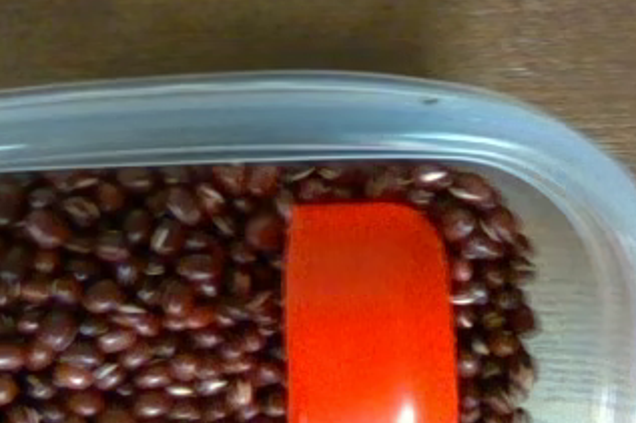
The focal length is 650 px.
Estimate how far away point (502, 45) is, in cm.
16.3
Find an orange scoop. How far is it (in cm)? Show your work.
Position in the image: (370, 307)
Endpoints: (289, 380), (454, 380)
Size in pixels = 454 − 289 = 165 px
True size ≈ 2.8 cm
Distance = focal length × true size / size in pixels = 650 × 2.8 / 165 = 11.0 cm
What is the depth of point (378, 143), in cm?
10.0
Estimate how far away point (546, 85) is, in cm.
16.5
